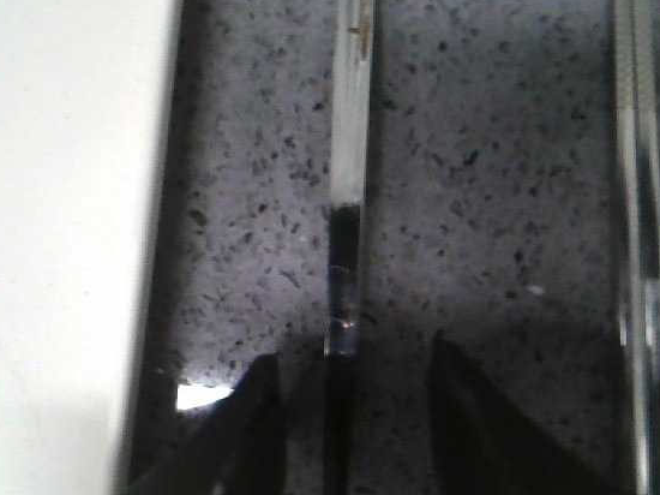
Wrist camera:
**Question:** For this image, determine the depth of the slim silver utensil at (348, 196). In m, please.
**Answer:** 0.128 m

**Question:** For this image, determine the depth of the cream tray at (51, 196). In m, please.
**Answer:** 0.133 m

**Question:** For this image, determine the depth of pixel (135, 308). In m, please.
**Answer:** 0.118 m

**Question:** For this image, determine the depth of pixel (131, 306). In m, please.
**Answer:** 0.118 m

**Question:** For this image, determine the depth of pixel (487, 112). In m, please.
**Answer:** 0.128 m

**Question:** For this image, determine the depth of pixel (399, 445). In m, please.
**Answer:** 0.127 m

